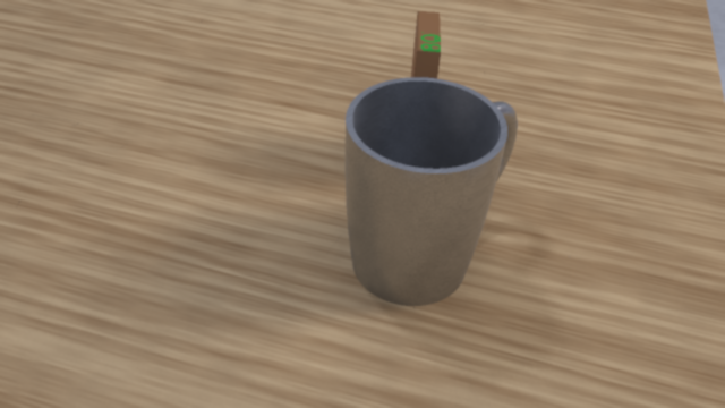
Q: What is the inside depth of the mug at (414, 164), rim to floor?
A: 97mm.
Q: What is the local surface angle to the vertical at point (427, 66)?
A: 0 degrees.
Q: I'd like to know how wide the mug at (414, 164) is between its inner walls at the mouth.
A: 71mm.
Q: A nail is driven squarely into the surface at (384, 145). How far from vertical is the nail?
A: 88 degrees.
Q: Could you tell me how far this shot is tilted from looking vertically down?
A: 47 degrees.
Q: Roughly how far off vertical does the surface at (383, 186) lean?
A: 1 degree.
